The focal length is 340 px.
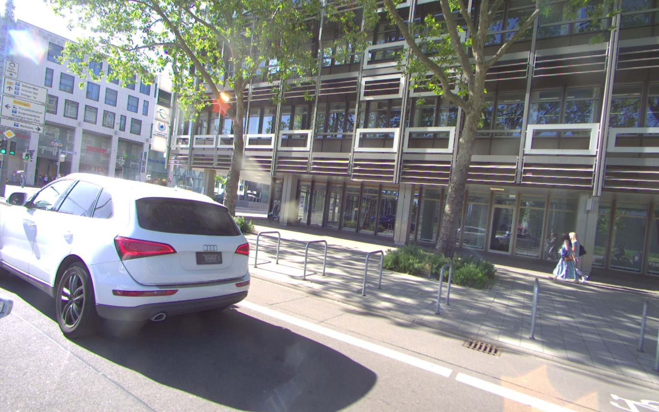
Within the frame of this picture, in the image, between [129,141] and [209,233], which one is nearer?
[209,233]

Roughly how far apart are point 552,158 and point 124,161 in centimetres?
6629

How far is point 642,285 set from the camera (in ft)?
41.1

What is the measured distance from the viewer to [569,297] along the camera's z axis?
9.03 m

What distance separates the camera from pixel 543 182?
13002 millimetres

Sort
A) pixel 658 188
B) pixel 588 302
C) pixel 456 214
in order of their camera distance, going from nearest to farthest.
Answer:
1. pixel 588 302
2. pixel 456 214
3. pixel 658 188

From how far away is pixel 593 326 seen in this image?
6.53 meters

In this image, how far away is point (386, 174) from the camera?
16.1 m

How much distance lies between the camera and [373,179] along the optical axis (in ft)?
54.8

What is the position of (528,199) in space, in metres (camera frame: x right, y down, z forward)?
(10.37, -0.81, 17.75)

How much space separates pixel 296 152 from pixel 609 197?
1529 centimetres

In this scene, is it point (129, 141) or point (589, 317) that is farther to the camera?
point (129, 141)

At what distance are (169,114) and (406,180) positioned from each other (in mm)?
17790

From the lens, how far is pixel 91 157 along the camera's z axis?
56.3 metres

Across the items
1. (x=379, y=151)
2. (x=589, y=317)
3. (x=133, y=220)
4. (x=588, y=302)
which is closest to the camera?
(x=133, y=220)

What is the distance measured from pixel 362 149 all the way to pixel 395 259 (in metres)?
7.93

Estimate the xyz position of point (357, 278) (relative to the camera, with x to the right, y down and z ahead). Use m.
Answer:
(0.67, 1.54, 8.58)

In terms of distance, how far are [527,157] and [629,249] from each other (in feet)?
31.9

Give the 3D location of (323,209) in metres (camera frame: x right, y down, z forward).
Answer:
(-0.57, -0.43, 25.33)

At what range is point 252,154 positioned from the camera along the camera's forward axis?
67.1ft

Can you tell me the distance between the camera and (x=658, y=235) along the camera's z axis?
55.8 ft

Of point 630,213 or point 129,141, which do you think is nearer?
point 630,213

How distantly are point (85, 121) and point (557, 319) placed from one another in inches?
2545
